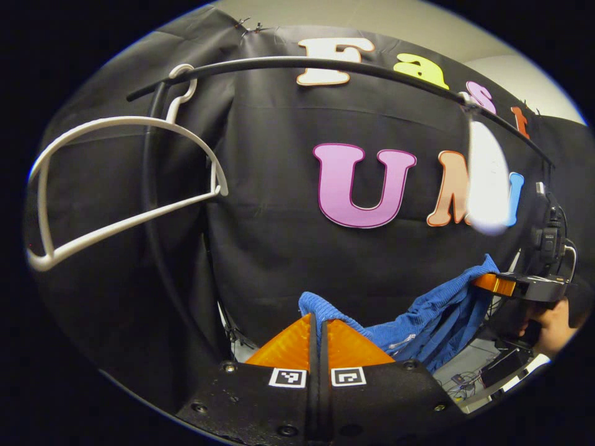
1. Compute the depth of point (x=254, y=323) in camera coordinates. In centimetres, please.
Approximately 67.9 centimeters.
2. Compute the depth of point (x=206, y=266) in camera coordinates. In centimetres, please.
Approximately 58.5 centimeters.
3. Compute the depth of point (x=254, y=287) in camera coordinates. In centimetres, please.
Approximately 63.5 centimeters.
4. Compute the depth of point (x=337, y=341) in camera coordinates. In centimetres, please.
Approximately 9.3 centimeters.
5. Compute the depth of point (x=181, y=267) in camera coordinates. In centimetres, please.
Approximately 48.7 centimeters.
6. Compute the depth of point (x=369, y=349) in camera coordinates. In centimetres, please.
Approximately 8.0 centimeters.
7. Give the 3D distance separating point (x=254, y=287) and point (x=409, y=114). In centimetres, please.
Approximately 83.3 centimeters.
8. I need to know if point (x=409, y=114) is closer than 110 centimeters to the camera. Return a boolean.
True
